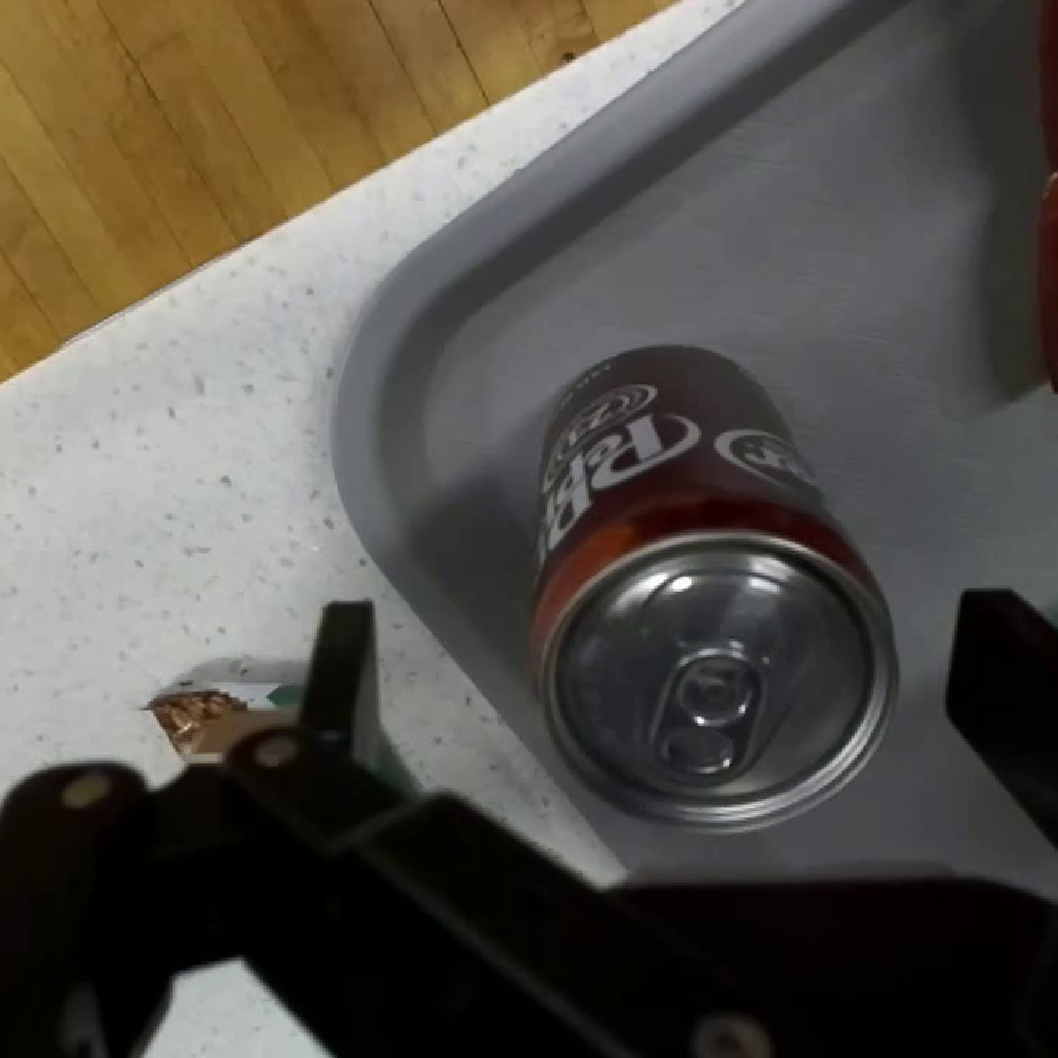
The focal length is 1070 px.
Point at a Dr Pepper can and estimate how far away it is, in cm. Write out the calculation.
Pixel: (711, 622)
Endpoints: (538, 680), (829, 514)
Span in the image = √((829 - 538)² + (680 - 514)²) = 335 px
True span ≈ 5.2 cm
Distance from the camera = focal length · true span / span in the image = 1070 · 5.2 / 335 = 16.6 cm
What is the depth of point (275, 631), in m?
0.290
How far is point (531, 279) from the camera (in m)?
0.245
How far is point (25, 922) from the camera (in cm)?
8.8
